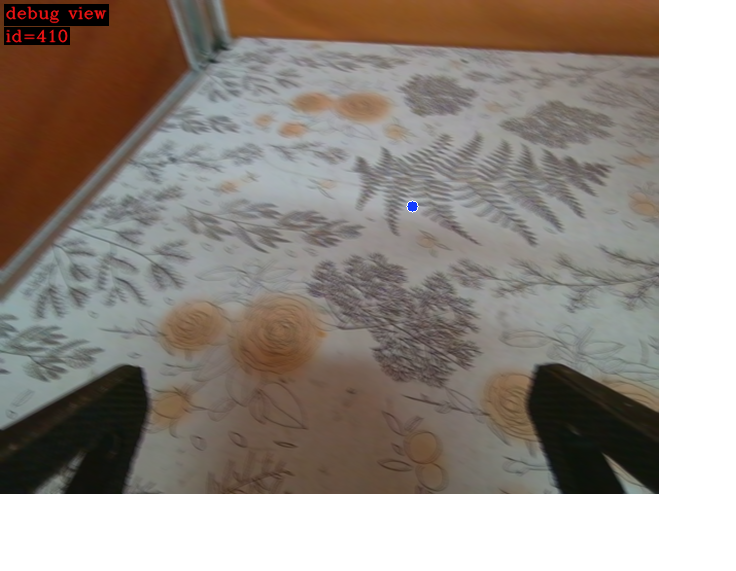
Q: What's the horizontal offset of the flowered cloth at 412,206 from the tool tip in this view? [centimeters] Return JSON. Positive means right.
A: {"right_cm": 4.4}
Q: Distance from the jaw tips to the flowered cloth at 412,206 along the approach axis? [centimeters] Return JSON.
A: {"answer_cm": 14.8}
